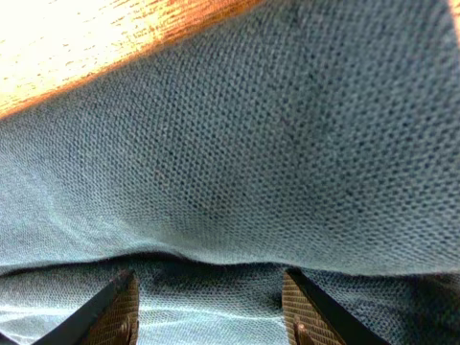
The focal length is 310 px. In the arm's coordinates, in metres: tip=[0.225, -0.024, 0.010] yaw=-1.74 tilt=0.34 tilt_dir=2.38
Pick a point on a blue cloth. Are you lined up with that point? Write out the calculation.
Blue cloth: at (272, 145)
Going straight down, the gripper lands at: (221, 262)
Error right in the image ≈ 0.012 m
Error up in the image ≈ 0.045 m
Image right, in the arm's axes = (cos(yaw), sin(yaw)) = (cos(-1.74), sin(-1.74)) = (-0.168, -0.986)
Image up, in the arm's axes = (-sin(yaw), cos(yaw)) = (0.986, -0.168)
Move = error right × image right + error up × image up = 0.012 × (-0.168, -0.986) + 0.045 × (0.986, -0.168) = (0.042, -0.019) m
New position = tip + move = (0.225, -0.024) + (0.042, -0.019) = (0.267, -0.043) m
Distance to move = √(0.042² + (-0.019)²) = 0.046 m
Lined up (within 0.02 m)? 0.046 ≥ 0.02, so no
